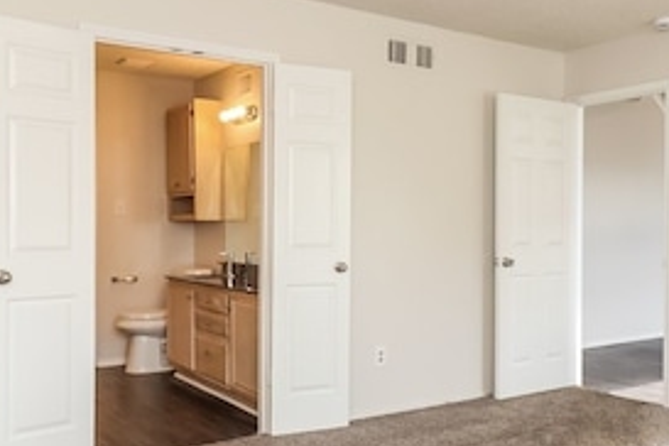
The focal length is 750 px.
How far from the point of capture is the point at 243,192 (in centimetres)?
582

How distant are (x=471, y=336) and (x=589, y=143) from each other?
122 inches

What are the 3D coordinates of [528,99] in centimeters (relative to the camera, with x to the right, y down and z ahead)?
(134, -85, 505)

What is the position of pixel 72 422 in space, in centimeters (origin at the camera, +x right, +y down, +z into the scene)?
(-121, 94, 362)

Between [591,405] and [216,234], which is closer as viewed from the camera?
[591,405]

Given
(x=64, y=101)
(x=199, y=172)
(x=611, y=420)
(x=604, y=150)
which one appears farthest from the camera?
(x=604, y=150)

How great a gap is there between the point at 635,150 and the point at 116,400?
17.7 ft

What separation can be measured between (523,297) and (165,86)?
3605mm

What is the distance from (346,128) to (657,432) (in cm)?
250

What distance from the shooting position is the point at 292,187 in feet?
14.1

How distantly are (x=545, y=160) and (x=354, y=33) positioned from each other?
1.62 m

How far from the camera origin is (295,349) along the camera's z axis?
14.1 ft

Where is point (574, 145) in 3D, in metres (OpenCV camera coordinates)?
(1.75, -0.56, 5.28)

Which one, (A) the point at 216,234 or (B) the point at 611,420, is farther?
(A) the point at 216,234

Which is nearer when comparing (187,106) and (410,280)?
(410,280)

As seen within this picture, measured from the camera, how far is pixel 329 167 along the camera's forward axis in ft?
14.4

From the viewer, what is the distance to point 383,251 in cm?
468

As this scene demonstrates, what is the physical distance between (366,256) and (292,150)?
819 mm

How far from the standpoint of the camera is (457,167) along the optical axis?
4.99 meters

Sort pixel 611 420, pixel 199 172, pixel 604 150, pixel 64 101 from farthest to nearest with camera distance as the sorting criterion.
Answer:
pixel 604 150, pixel 199 172, pixel 611 420, pixel 64 101

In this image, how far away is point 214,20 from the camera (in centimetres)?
415

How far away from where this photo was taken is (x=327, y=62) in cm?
452

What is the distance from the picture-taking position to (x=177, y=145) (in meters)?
6.29
